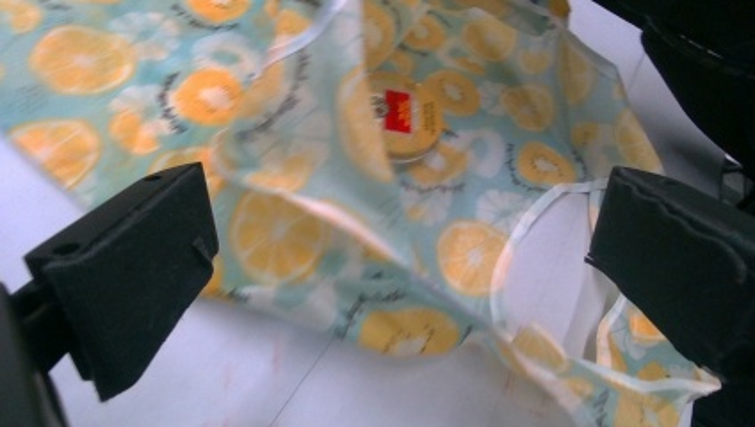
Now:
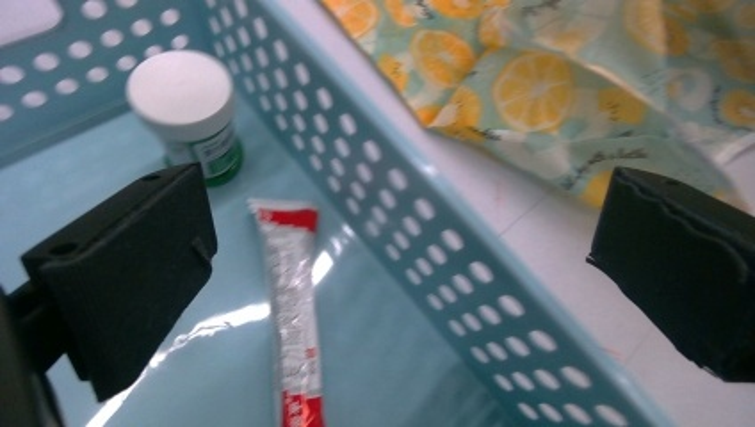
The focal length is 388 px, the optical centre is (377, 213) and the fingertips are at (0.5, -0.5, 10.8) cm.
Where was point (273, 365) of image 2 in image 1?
out of view
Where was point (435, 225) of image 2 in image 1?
out of view
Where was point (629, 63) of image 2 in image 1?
[360, 192]
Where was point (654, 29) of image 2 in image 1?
[373, 153]
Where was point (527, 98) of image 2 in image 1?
[270, 242]
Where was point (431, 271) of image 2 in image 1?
out of view
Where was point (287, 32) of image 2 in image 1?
out of view
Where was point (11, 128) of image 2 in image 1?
out of view
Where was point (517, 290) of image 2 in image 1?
out of view
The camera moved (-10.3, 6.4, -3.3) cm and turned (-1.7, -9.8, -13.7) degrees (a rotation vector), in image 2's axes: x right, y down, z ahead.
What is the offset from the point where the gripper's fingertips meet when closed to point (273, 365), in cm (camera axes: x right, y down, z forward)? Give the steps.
In image 1: out of view, so can't triangulate
Depth ~ 16.4 cm
Right of the camera = (x - centre x) * depth / focal length = (273 - 377) * 16.4 / 388 = -4.4 cm
Down from the camera = (y - centre y) * depth / focal length = (365 - 213) * 16.4 / 388 = 6.4 cm
From the fingertips = (right, down, depth) - fingertips = (-4.4, 6.4, 16.4) - (0.5, -0.5, 10.8) = (-4.9, 6.9, 5.6) cm
Between the fingers? no
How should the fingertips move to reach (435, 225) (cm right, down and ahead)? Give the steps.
In image 1: out of view, so can't triangulate
Depth ~ 14.1 cm
Right of the camera = (x - centre x) * depth / focal length = (435 - 377) * 14.1 / 388 = 2.1 cm
Down from the camera = (y - centre y) * depth / focal length = (225 - 213) * 14.1 / 388 = 0.4 cm
From the fingertips = (right, down, depth) - fingertips = (2.1, 0.4, 14.1) - (0.5, -0.5, 10.8) = (1.6, 0.9, 3.3) cm
Between the fingers? no
